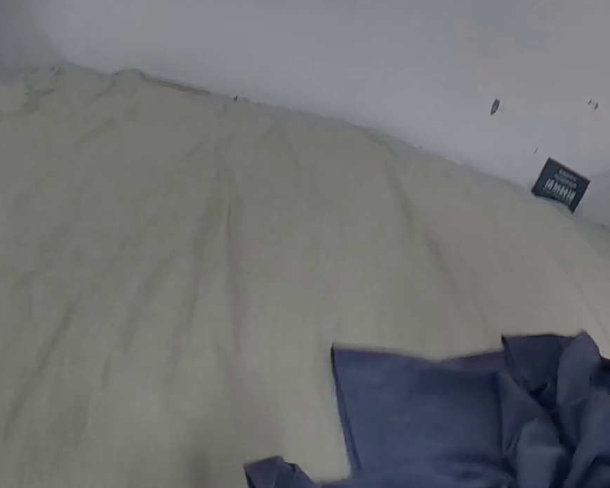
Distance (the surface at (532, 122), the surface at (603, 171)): 303 millimeters
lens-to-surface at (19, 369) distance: 206 millimeters
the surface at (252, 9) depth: 945 millimeters
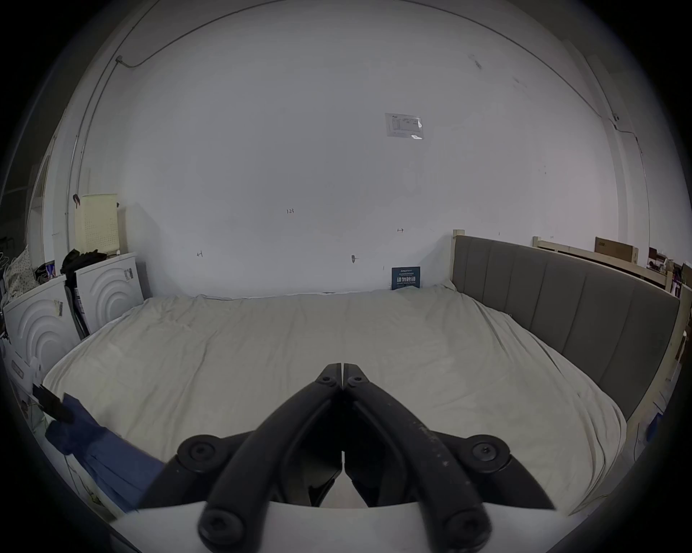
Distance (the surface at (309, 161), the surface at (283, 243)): 487 millimeters
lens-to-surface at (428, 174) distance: 1041 millimeters
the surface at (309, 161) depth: 1008 millimeters
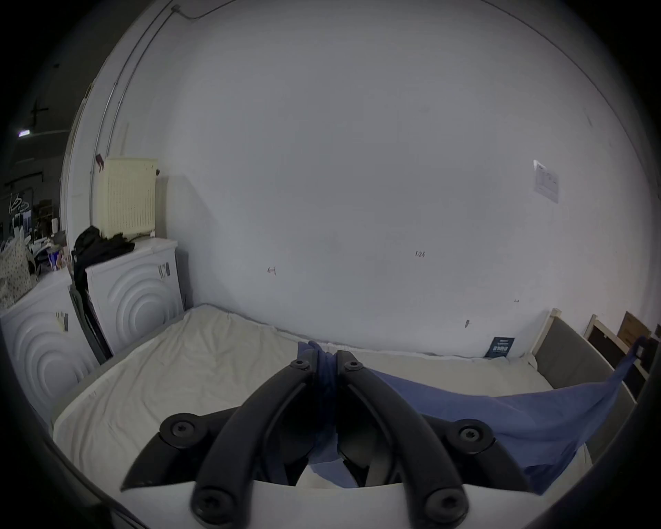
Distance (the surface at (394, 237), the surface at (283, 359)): 655 millimeters
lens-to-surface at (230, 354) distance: 657 millimeters
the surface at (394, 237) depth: 761 millimeters
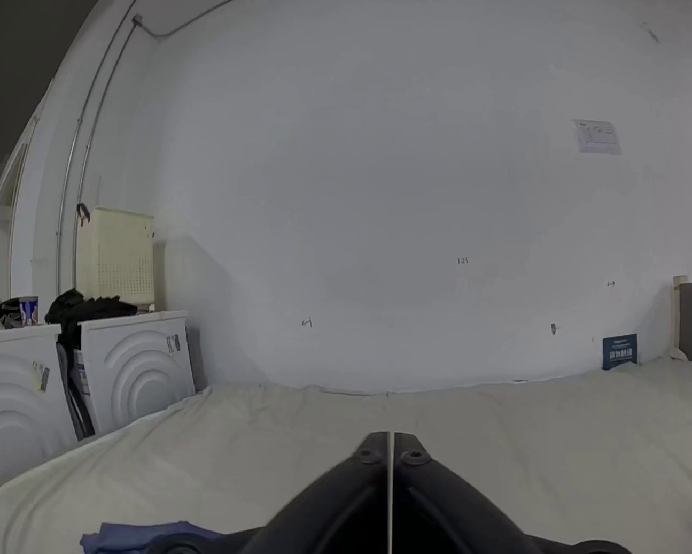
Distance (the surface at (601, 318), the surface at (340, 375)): 1086 millimeters
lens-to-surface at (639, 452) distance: 316 millimeters
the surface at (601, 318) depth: 884 millimeters
